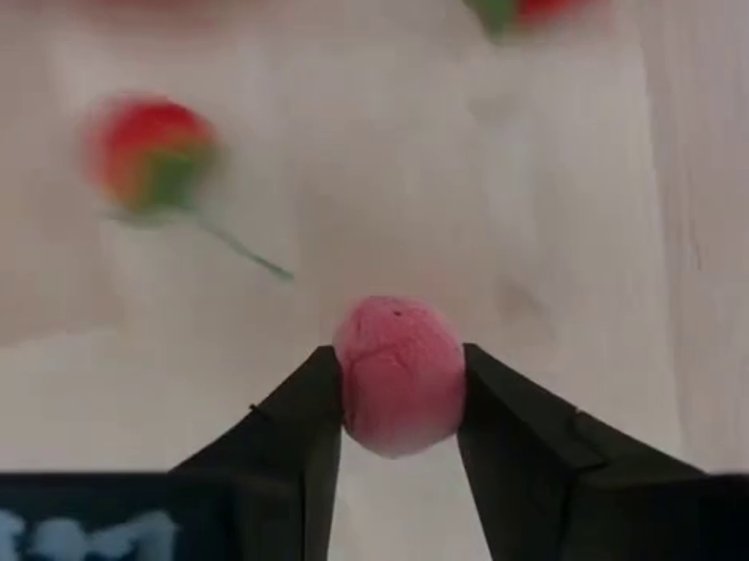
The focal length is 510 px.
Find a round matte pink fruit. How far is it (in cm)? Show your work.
Location: (398, 373)
Opposite edges: (391, 296), (414, 453)
Span in the image = √((414 - 391)² + (453 - 296)²) = 159 px
Actual span ≈ 3.0 cm
Depth = focal length · actual span / span in the image = 510 · 3.0 / 159 = 9.6 cm
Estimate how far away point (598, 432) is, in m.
0.07
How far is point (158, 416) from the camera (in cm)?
13.2
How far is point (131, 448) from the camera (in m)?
0.13
